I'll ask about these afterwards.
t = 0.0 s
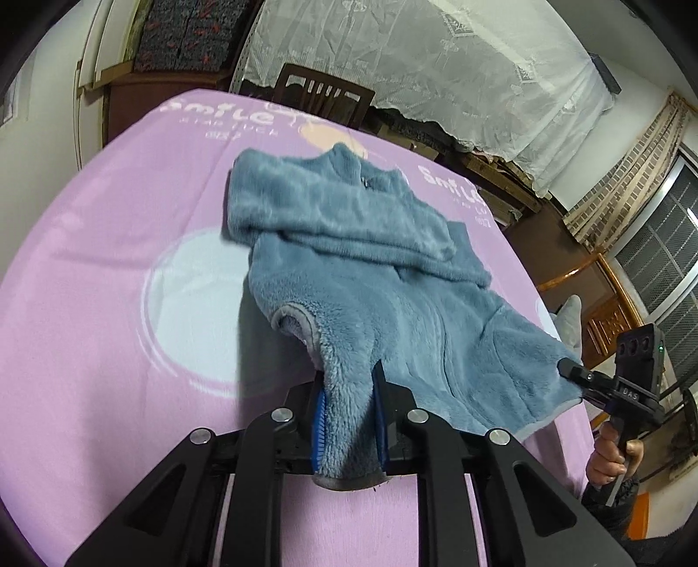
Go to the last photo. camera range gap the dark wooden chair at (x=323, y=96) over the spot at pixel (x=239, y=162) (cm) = 47.1
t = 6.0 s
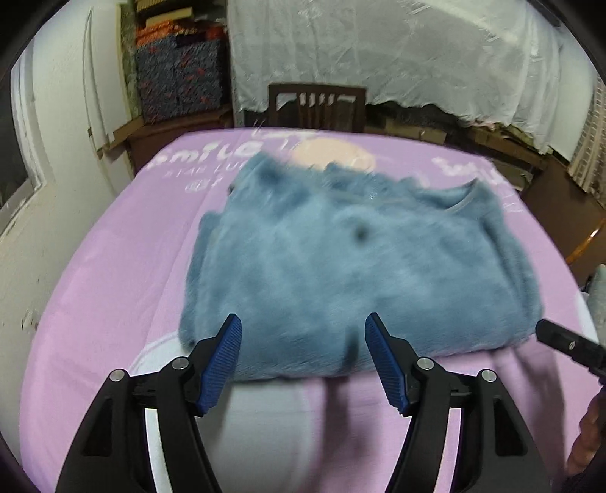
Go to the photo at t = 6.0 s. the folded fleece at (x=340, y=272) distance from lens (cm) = 17.7
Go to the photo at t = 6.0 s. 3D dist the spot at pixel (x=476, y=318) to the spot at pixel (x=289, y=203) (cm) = 20.0
